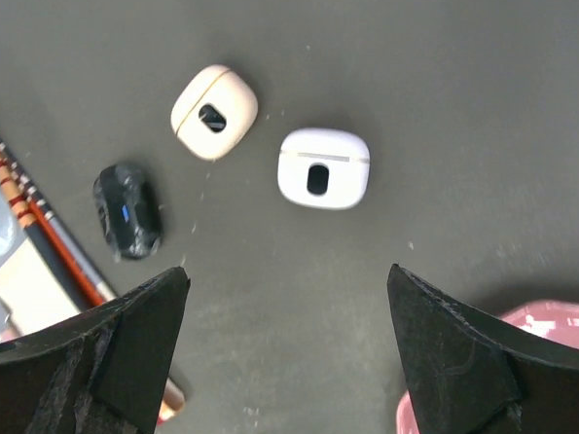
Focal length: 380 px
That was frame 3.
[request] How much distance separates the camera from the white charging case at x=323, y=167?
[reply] approx. 217 mm
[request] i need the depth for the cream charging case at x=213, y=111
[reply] approx. 228 mm
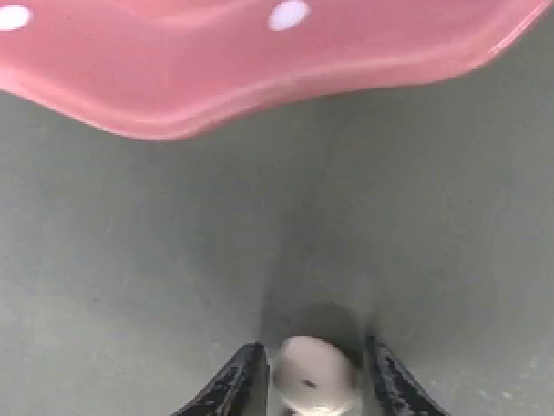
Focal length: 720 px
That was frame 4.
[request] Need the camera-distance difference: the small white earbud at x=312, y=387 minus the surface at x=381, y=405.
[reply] approx. 40 mm
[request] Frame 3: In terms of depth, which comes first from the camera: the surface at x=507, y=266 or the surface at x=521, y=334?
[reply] the surface at x=521, y=334
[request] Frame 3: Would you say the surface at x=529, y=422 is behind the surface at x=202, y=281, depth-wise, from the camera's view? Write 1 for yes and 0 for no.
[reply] 0
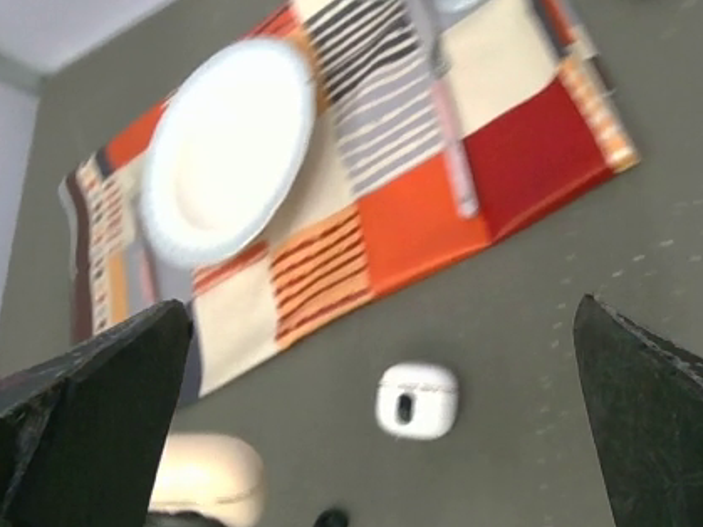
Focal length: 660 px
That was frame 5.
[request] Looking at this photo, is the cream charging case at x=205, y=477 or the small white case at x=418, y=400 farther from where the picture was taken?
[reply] the small white case
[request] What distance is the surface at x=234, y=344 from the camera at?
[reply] approx. 548 mm
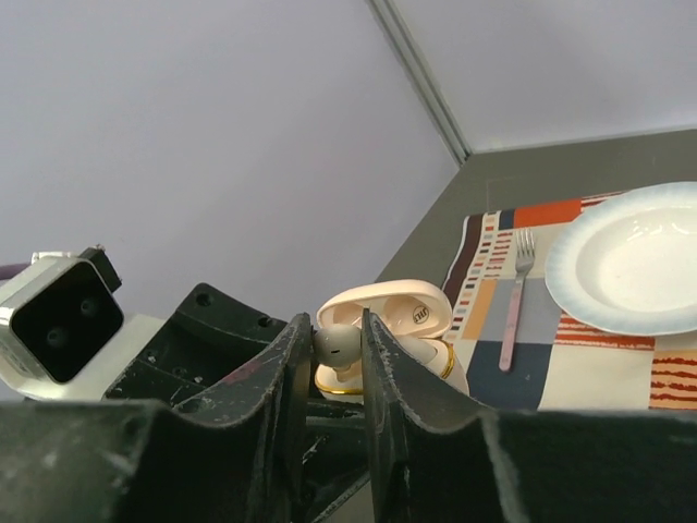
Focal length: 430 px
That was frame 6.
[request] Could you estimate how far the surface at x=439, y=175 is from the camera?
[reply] approx. 900 mm
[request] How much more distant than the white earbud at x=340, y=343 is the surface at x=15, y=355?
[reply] approx. 22 mm
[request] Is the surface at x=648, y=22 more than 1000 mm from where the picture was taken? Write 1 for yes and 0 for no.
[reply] 0
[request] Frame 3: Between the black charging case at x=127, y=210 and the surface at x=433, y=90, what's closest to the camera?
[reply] the surface at x=433, y=90
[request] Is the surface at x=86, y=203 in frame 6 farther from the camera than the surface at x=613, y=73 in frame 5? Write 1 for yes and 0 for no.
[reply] 1
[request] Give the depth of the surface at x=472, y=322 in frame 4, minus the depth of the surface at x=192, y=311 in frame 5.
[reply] -453 mm
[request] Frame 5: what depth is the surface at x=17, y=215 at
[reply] approx. 844 mm
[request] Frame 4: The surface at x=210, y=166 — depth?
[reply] approx. 141 mm
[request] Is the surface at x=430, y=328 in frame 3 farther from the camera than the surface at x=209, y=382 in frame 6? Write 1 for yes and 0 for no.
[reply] 0
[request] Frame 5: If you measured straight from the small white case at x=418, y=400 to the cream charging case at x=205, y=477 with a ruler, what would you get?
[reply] approx. 190 mm
